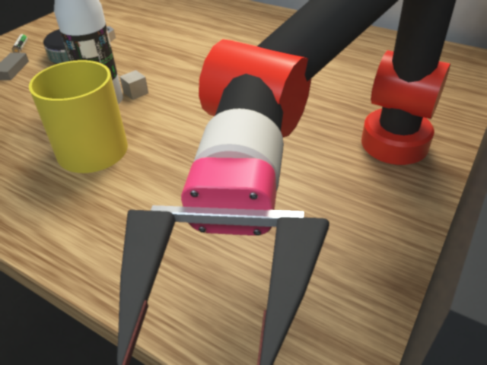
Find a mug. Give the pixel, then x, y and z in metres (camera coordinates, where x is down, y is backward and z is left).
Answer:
(82, 119), at (-0.071, -0.506, 0.181)

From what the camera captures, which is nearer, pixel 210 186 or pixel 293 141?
pixel 210 186

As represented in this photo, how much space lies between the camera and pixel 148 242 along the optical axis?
0.246 metres

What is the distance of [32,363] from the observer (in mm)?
1291

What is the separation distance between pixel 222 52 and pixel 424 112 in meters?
0.266

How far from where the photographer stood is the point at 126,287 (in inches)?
8.91

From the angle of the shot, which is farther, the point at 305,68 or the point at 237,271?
the point at 237,271

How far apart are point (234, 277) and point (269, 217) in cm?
19.8

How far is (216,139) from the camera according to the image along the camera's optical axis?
0.898ft

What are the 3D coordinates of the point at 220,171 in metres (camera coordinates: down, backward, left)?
(-0.006, -0.261, 0.013)

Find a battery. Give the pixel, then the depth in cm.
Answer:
[20,43], 80.1 cm

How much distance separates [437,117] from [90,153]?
464 mm

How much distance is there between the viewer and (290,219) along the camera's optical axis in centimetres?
24.8

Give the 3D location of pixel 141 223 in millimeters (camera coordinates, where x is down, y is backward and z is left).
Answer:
(24, -256, 58)

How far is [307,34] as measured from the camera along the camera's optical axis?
0.346m

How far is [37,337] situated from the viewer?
1350 millimetres

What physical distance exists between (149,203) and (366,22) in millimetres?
298

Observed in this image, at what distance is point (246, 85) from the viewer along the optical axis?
0.322 m

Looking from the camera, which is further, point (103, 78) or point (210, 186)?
point (103, 78)
